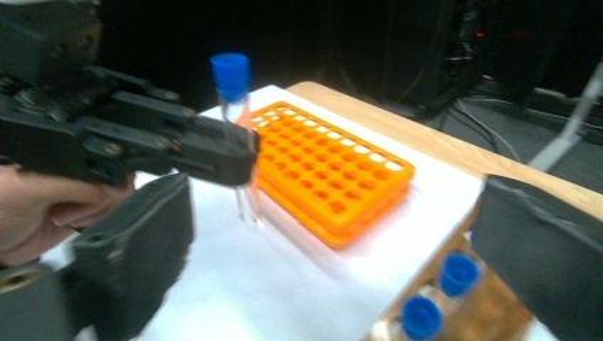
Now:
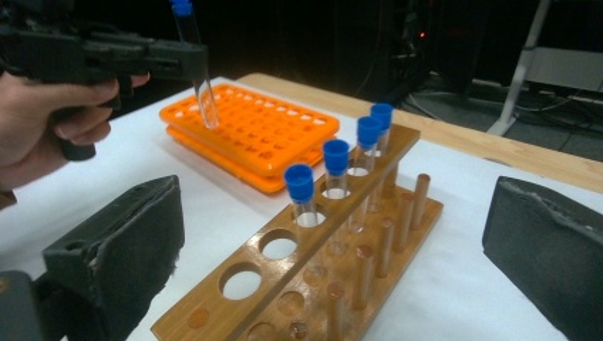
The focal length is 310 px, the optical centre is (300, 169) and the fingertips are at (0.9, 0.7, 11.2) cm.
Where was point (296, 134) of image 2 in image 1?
[369, 181]
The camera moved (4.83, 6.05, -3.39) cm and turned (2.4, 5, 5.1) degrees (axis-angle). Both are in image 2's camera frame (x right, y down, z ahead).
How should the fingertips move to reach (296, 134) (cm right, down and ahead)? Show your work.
Match in image 1: (369, 181)
Lens distortion: small
With the camera's turn undone = (369, 181) rotated by (-2.4, -5, -5.1) degrees = (343, 189)
Parallax in y = 189 - 134 = 55 px
Pixels from centre = 189 - 169 = 20 px
Depth = (focal length × move down - pixels from centre × move ahead) / parallax = (310 × 6.05 - 20 × (-3.39)) / 55 = (1875.5 - (-67.8)) / 55 = 1943.3 / 55 = 35.3 cm
Right of the camera = (x - centre x) × depth / focal length = (296 - 300) × 35.3 / 310 = -0.5 cm
Down from the camera = (y - centre y) × depth / focal length = (134 - 169) × 35.3 / 310 = -4.0 cm
From the fingertips = (right, down, depth) - fingertips = (-0.5, -4.0, 35.3) - (0.9, 0.7, 11.2) = (-1.4, -4.7, 24.1) cm
If I closed now, would that point be between the fingertips? no
